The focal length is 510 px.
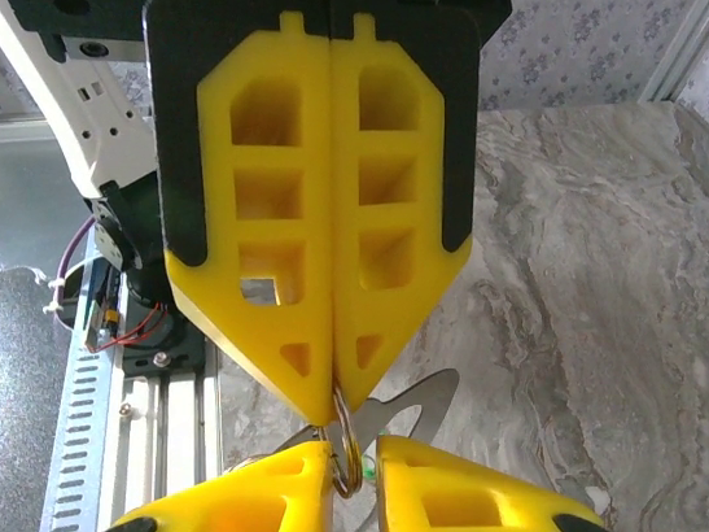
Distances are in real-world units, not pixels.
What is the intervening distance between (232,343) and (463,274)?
0.480 metres

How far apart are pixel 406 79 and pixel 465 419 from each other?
400mm

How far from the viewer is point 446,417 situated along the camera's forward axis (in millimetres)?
435

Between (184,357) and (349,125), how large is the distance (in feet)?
1.350

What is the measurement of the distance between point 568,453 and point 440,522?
40.6 cm

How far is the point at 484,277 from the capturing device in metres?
0.537

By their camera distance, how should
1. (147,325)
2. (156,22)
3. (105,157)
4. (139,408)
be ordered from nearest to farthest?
(156,22), (105,157), (139,408), (147,325)

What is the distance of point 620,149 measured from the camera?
27.51 inches

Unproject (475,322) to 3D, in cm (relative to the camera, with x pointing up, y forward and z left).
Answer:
(-5.6, 50.0, -11.9)

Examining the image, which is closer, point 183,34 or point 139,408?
point 183,34

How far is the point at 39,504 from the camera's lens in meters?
0.371

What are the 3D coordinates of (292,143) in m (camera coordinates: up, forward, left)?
(0.019, 0.080, 0.010)

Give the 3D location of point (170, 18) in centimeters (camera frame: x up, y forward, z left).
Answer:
(3.4, 6.9, 2.5)

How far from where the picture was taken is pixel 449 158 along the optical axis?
8.4 centimetres

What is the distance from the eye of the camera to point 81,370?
0.441 metres

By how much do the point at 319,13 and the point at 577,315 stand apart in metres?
0.503

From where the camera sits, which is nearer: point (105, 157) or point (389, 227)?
point (389, 227)

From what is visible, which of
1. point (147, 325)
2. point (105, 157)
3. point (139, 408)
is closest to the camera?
point (105, 157)

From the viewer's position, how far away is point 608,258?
0.566m

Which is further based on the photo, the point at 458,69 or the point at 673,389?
the point at 673,389

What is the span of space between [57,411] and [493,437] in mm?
366

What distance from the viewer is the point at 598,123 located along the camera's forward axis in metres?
0.737

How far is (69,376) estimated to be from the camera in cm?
43.6
